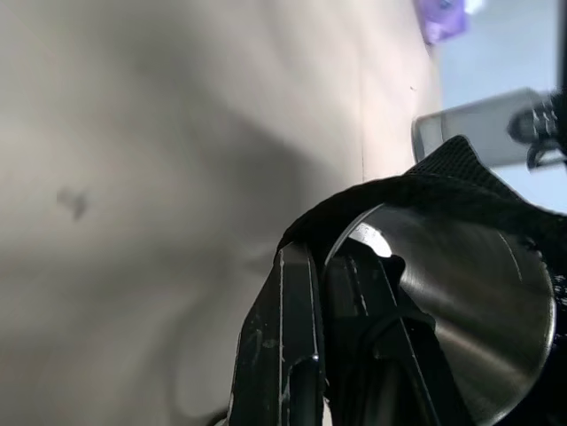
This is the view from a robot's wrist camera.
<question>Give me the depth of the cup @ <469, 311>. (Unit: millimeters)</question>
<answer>111mm</answer>
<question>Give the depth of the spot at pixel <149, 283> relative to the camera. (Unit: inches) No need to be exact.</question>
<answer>4in</answer>
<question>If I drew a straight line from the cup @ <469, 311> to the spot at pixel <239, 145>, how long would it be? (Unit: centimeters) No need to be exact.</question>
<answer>11cm</answer>
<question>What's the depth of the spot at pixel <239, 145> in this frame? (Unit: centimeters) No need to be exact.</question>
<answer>16cm</answer>
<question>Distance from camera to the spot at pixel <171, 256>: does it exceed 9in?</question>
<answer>no</answer>
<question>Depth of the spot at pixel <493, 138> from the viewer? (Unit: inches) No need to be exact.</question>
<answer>15in</answer>
